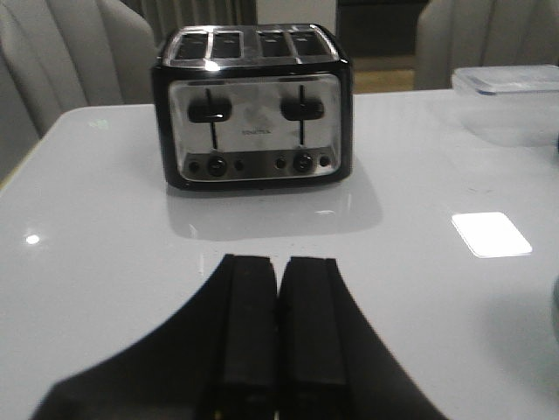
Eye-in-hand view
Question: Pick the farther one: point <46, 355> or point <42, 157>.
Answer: point <42, 157>

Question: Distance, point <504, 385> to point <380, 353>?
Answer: 34.1 cm

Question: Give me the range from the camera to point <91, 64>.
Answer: 151.8 cm

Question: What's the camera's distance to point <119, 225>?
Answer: 54.7 cm

